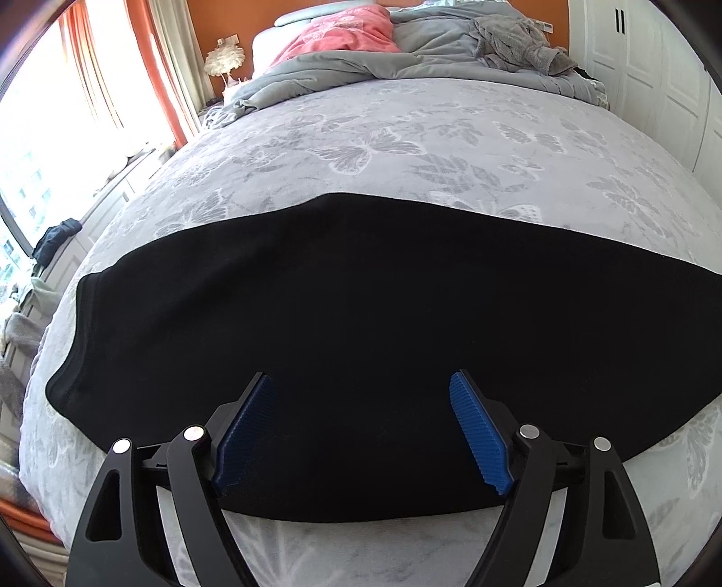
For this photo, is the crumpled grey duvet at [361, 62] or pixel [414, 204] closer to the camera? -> Pixel [414, 204].
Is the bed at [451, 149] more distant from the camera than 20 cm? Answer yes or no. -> Yes.
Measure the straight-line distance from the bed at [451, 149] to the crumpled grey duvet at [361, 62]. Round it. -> 74 cm.
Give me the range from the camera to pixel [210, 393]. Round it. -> 15 cm.
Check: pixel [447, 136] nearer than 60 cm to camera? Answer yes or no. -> Yes.
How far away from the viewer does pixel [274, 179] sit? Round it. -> 32 cm.
